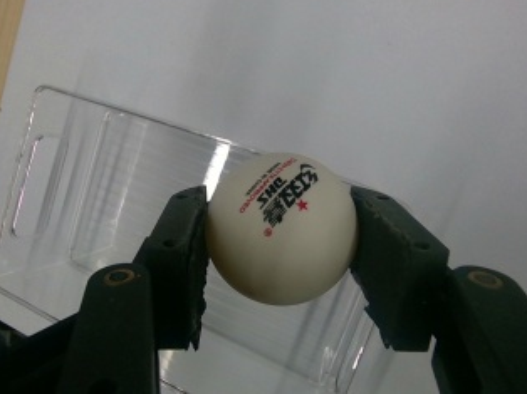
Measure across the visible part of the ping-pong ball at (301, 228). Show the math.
Physical size ≈ 3.4 cm
Opposite edges: (207, 228), (356, 228)
Size in pixels = 356 - 207 = 149 px
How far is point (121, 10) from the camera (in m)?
0.319
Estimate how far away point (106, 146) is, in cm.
33.0
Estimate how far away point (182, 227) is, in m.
0.075
